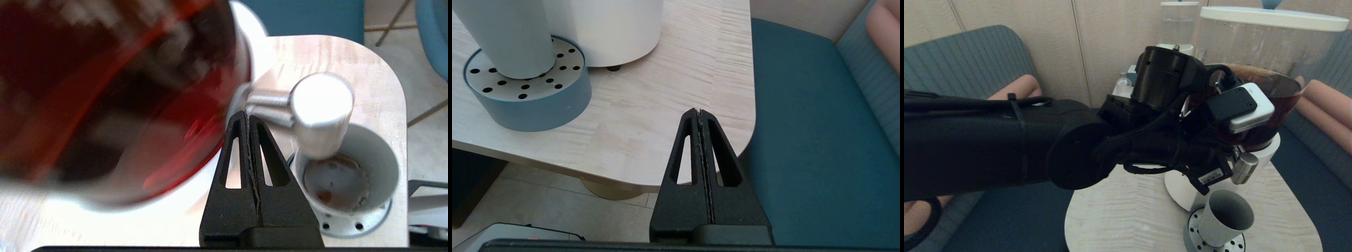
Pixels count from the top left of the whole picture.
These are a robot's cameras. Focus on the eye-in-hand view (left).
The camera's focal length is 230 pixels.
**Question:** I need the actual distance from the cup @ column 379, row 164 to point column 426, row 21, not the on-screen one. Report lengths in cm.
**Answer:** 83.8 cm

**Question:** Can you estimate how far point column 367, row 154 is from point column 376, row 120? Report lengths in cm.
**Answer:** 16.3 cm

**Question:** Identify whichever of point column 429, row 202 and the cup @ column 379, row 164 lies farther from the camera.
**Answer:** point column 429, row 202

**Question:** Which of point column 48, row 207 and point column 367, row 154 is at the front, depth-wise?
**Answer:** point column 367, row 154

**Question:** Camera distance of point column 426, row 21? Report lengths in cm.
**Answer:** 73.5 cm

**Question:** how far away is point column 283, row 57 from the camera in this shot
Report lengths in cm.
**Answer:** 42.2 cm

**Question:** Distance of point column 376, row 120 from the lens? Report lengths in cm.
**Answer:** 34.1 cm

